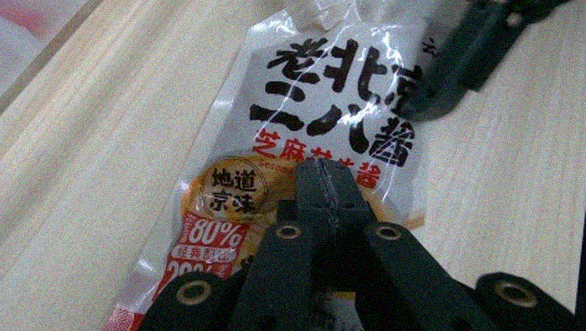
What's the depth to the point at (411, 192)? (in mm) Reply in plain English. Somewhere near 119 millimetres.
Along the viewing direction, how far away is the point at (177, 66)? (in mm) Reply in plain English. Its depth is about 122 millimetres.
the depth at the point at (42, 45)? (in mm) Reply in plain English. Somewhere near 108 millimetres.
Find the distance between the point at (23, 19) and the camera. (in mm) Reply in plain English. Estimated at 97 millimetres.
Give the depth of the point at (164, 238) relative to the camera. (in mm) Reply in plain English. The depth is 103 millimetres.
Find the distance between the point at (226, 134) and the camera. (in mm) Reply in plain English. Estimated at 112 millimetres.
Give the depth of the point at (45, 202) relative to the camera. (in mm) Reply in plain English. I'd estimate 101 millimetres.
